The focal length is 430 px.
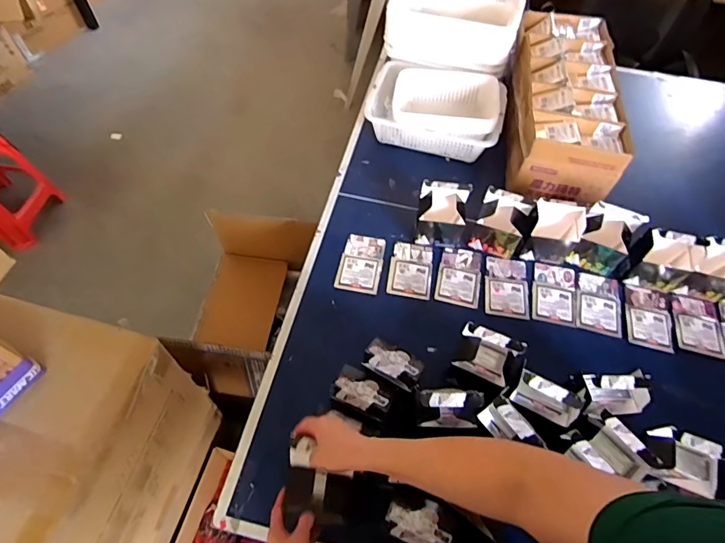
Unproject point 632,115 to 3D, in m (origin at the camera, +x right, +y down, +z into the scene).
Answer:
(0.796, -0.462, 1.280)

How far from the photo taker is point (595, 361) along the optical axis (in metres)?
0.83

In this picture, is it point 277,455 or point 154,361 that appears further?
point 277,455

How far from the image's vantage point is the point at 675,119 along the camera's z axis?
4.081 ft

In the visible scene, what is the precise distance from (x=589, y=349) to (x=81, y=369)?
0.86m

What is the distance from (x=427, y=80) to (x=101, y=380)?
1.00 meters

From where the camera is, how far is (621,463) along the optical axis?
2.270 ft

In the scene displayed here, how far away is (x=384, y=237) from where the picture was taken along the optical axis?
100.1cm

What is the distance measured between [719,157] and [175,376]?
144.1cm

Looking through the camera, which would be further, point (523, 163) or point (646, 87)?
point (646, 87)

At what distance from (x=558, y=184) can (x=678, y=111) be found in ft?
1.99

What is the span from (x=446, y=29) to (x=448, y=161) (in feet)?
1.22

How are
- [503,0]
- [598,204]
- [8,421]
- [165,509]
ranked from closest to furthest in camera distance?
[8,421] → [165,509] → [598,204] → [503,0]

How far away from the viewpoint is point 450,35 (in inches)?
45.95

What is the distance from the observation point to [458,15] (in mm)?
1204

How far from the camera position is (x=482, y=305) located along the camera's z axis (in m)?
0.91

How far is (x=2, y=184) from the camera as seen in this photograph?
5.965 feet

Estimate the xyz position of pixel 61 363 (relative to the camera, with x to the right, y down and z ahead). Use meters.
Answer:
(-0.366, 0.112, 0.526)

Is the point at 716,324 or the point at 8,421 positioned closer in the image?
the point at 8,421

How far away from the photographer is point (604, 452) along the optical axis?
0.70 m

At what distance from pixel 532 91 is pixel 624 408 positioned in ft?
2.32

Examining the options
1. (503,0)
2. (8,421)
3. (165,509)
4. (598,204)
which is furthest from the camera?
(503,0)

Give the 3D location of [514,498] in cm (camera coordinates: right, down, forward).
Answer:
(15.3, 22.9, 43.7)
